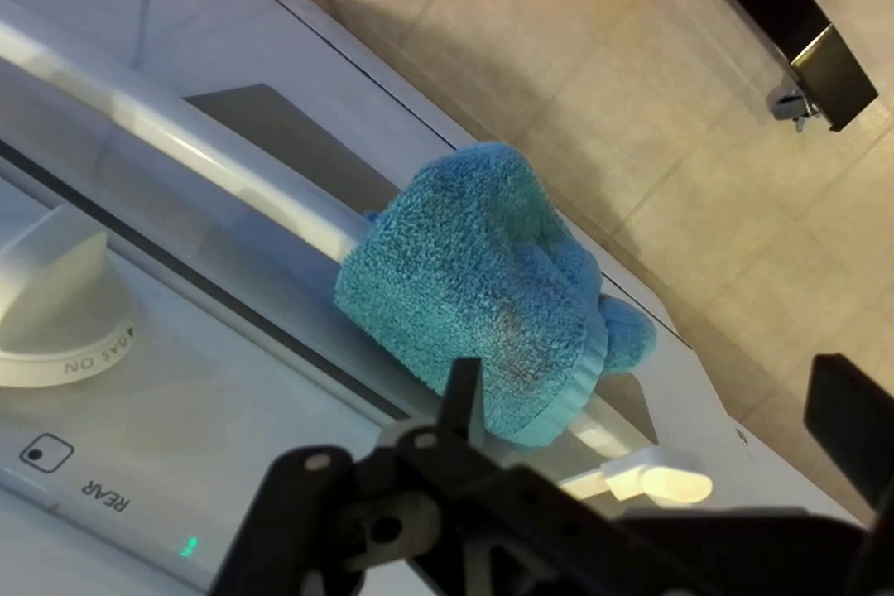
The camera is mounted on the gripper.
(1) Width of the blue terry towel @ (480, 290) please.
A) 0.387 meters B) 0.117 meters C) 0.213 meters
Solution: B)
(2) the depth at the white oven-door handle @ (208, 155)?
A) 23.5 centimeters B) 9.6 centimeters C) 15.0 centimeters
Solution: A)
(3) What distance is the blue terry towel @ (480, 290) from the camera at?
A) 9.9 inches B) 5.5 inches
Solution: A)
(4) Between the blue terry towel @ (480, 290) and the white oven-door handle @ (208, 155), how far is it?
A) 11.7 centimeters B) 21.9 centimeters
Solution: A)
